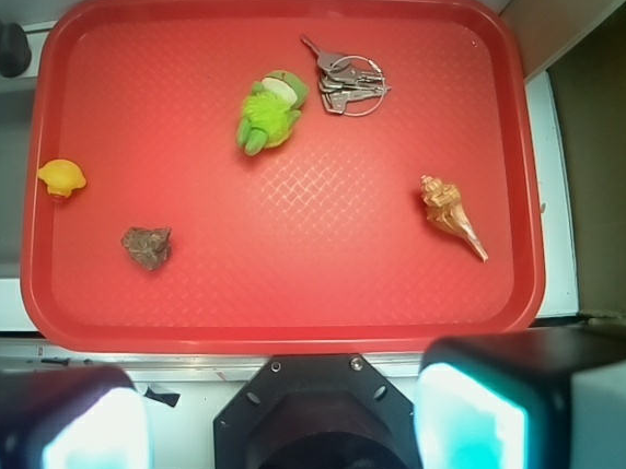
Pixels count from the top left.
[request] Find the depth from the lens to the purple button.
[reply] I can't answer that: there isn't a purple button in the photo.
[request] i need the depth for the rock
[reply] The range from the camera to the rock is 9.8 in.
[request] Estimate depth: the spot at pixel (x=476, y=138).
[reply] The picture puts the spot at pixel (x=476, y=138) at a depth of 12.3 in.
